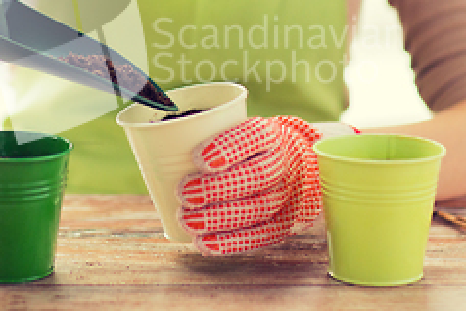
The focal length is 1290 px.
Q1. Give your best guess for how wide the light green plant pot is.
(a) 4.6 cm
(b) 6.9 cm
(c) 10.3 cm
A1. (c)

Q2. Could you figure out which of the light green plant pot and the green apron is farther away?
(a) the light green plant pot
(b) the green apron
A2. (b)

